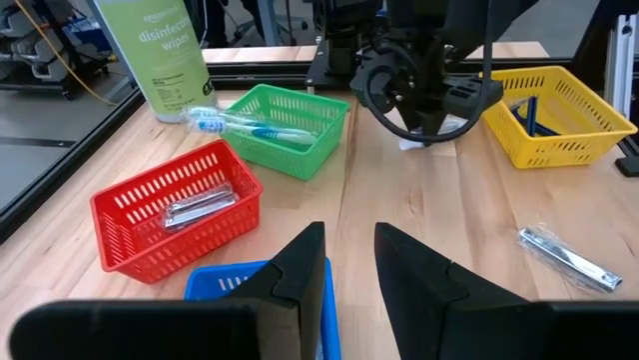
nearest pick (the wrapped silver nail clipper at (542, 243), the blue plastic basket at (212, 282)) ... the blue plastic basket
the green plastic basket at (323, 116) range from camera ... 443 millimeters
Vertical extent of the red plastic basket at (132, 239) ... 56 millimeters
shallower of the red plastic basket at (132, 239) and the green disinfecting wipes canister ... the red plastic basket
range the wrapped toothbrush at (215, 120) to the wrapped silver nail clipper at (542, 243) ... 368 millimeters
